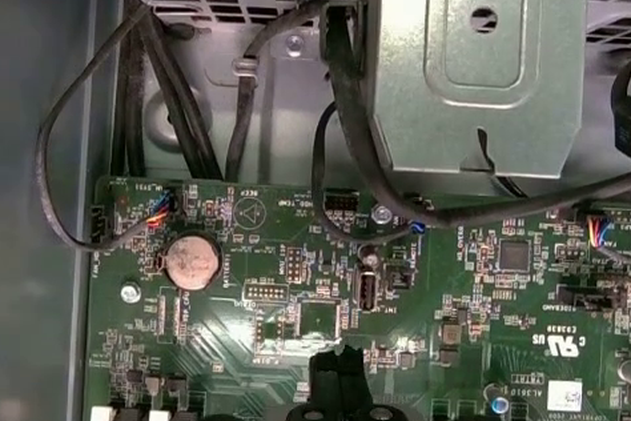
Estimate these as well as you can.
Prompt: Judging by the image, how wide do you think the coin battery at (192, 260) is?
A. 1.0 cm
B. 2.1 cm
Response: B. 2.1 cm

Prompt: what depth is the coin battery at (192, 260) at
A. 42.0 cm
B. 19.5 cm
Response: B. 19.5 cm

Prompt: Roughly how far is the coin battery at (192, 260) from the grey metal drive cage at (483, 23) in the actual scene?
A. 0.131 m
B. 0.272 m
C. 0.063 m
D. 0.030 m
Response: A. 0.131 m

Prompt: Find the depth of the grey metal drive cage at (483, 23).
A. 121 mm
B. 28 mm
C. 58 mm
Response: A. 121 mm

